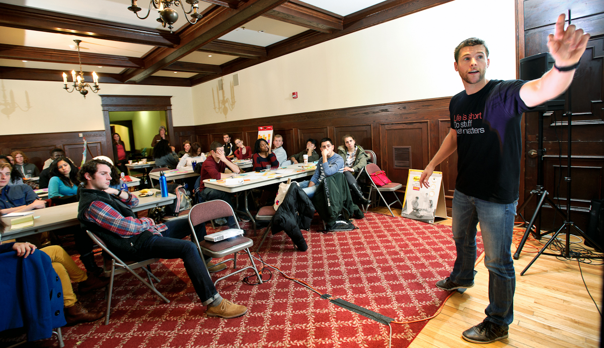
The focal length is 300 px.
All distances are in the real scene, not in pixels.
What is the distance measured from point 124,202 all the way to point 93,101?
7889 millimetres

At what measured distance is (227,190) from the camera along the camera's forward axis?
12.8 ft

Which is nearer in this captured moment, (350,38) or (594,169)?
(594,169)

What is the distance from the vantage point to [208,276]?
243 cm

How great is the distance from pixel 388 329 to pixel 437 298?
0.60 m

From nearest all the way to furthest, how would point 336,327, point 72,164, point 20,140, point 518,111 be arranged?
point 518,111, point 336,327, point 72,164, point 20,140

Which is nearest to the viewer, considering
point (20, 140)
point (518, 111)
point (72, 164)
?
point (518, 111)

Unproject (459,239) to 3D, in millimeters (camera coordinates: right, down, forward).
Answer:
(1222, 511, 2328)

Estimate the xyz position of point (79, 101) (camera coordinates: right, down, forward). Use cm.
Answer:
(-644, -209, 872)

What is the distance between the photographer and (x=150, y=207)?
316 centimetres

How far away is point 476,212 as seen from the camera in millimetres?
2146

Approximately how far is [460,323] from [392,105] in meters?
3.88

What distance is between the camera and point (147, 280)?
3189 mm

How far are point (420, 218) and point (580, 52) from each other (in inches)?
146

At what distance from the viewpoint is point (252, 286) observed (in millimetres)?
2906

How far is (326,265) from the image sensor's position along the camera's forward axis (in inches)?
128

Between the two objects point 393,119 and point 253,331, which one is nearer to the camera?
point 253,331

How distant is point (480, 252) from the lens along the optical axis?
3311 millimetres

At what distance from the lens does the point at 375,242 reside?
380cm

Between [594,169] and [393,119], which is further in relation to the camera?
[393,119]

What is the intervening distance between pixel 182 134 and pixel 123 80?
2375mm

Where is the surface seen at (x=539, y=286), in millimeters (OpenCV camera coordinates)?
(2046, 968, 2592)

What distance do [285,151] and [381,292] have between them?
4794 millimetres
